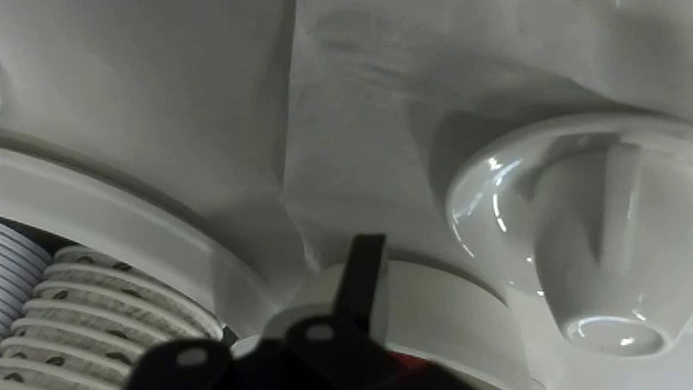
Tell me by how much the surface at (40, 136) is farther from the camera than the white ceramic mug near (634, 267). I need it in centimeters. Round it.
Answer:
12 centimeters
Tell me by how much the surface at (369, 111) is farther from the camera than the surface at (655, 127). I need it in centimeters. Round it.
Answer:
5 centimeters
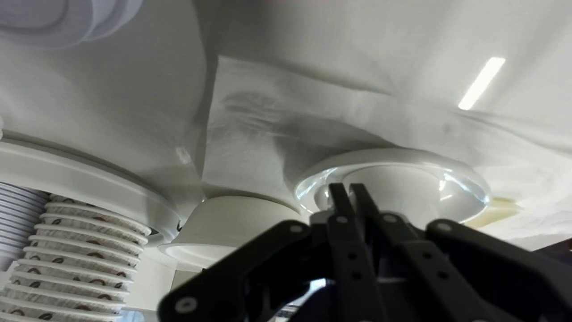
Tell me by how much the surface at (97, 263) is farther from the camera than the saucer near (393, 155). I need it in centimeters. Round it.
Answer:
8 centimeters
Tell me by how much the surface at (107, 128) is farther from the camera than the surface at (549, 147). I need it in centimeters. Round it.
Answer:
4 centimeters
